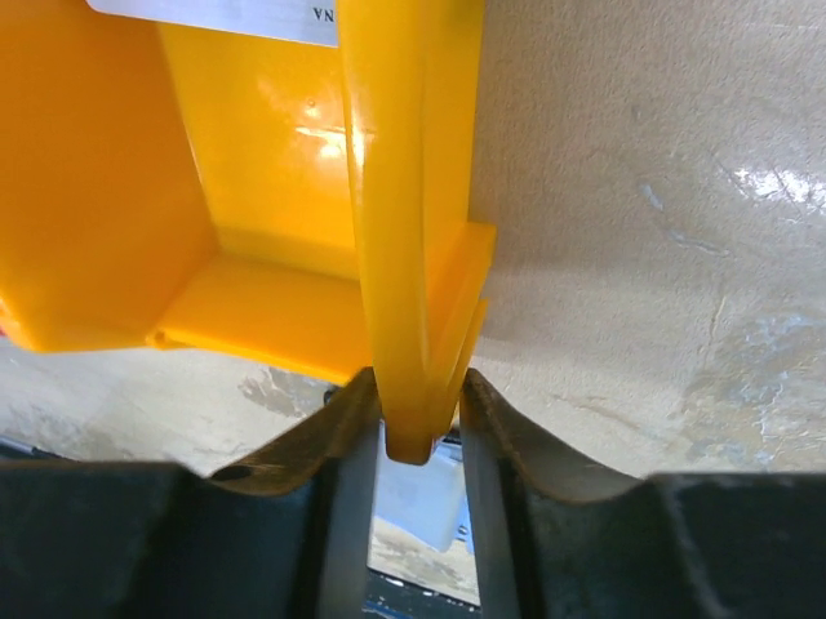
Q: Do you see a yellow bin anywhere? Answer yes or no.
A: Yes
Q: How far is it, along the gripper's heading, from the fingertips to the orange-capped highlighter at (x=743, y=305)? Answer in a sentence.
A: I don't see the orange-capped highlighter anywhere in the frame.
